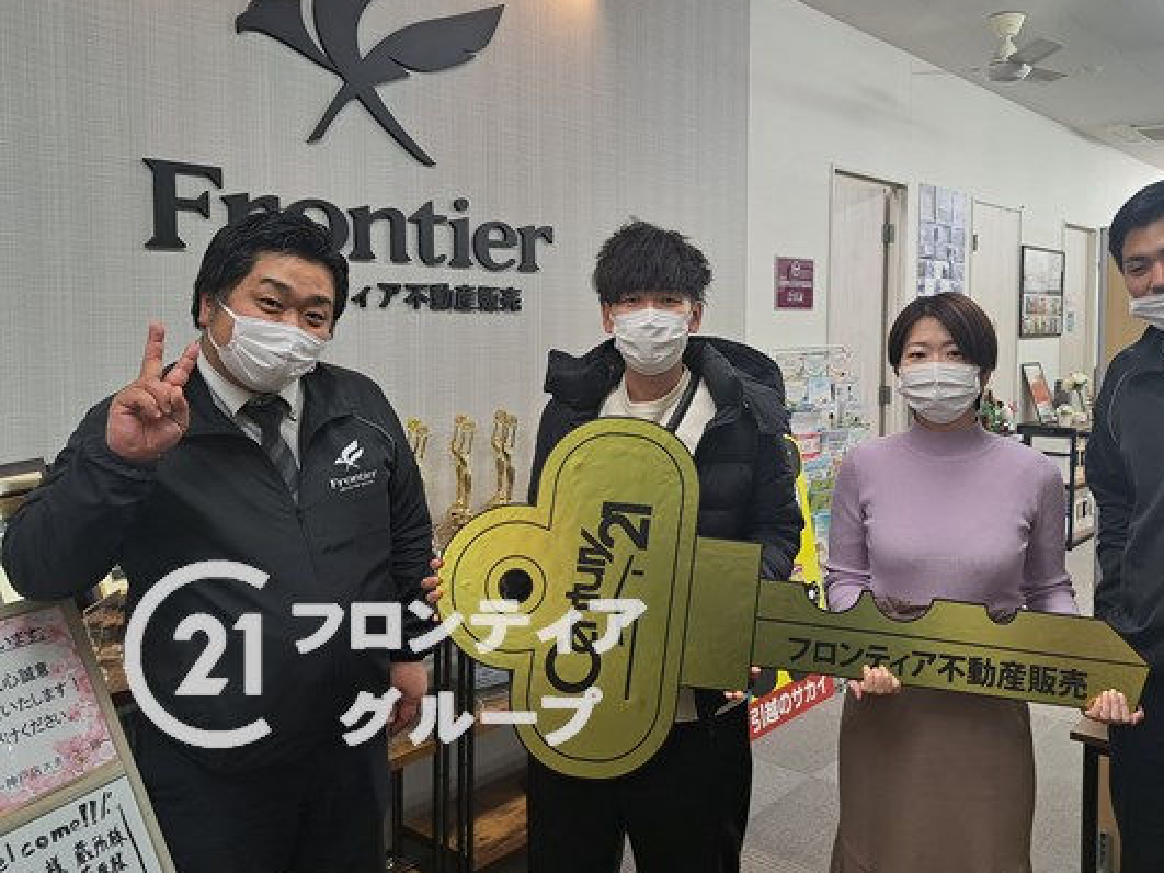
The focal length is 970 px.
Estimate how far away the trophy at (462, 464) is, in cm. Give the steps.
Edges: (463, 414), (458, 528)
Real span ≈ 33.5 cm
Apparent span = √((463 − 458)² + (528 − 414)²) = 114 px
Distance = focal length × real span / apparent span = 970 × 33.5 / 114 = 285.0 cm
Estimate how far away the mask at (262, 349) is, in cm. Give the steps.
Edges: (213, 339), (314, 367)
Real span ≈ 14.3 cm
Apparent span = √((314 − 213)² + (367 − 339)²) = 105 px
Distance = focal length × real span / apparent span = 970 × 14.3 / 105 = 132.1 cm
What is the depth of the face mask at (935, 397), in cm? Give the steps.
Edges: (899, 390), (982, 390)
Real span ≈ 14.0 cm
Apparent span = 982 − 899 = 83 px
Distance = focal length × real span / apparent span = 970 × 14.0 / 83 = 163.6 cm
